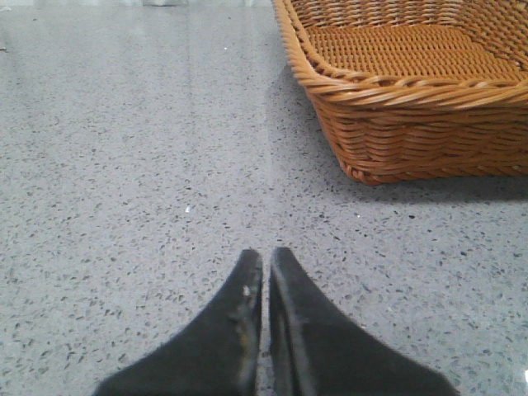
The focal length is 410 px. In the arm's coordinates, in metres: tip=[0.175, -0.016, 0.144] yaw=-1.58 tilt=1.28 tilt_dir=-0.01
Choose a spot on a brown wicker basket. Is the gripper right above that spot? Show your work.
Brown wicker basket: pixel (415, 84)
Going straight down, the gripper lands at: (258, 368)
Error right in the picture ≈ 0.062 m
Error up in the picture ≈ 0.089 m
Picture right, in the arm's axes = (cos(yaw), sin(yaw)) = (cos(-1.58), sin(-1.58)) = (-0.009, -1.000)
Picture up, in the arm's axes = (-sin(yaw), cos(yaw)) = (1.000, -0.009)
Move = error right × picture right + error up × picture up = 0.062 × (-0.009, -1.000) + 0.089 × (1.000, -0.009) = (0.088, -0.063) m
Goal = tip + move = (0.175, -0.016) + (0.088, -0.063) = (0.263, -0.079) m
Distance to move = √(0.088² + (-0.063)²) = 0.108 m
Lined up (within 0.02 m)? 0.108 ≥ 0.02, so no
